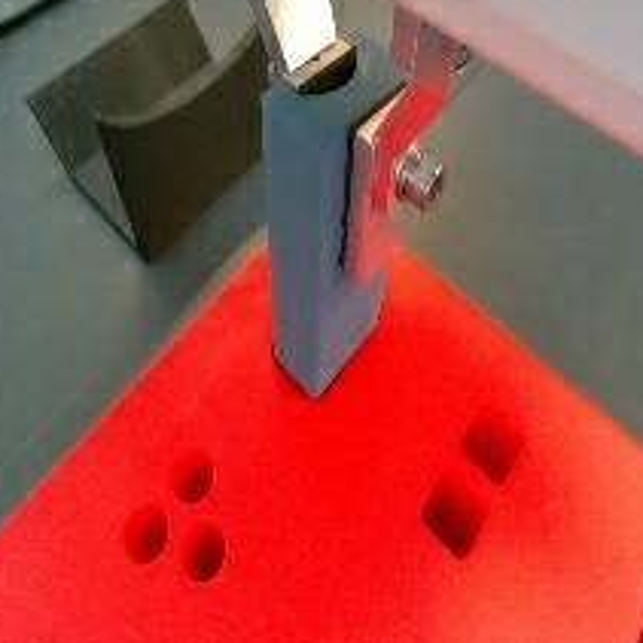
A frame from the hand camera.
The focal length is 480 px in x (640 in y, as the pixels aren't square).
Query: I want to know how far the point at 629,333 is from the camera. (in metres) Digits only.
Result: 0.248
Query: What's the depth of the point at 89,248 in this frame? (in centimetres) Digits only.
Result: 27.5
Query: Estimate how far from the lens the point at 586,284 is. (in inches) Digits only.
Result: 10.3
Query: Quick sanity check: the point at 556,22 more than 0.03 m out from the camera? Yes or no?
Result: yes
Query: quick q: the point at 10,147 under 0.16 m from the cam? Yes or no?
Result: no
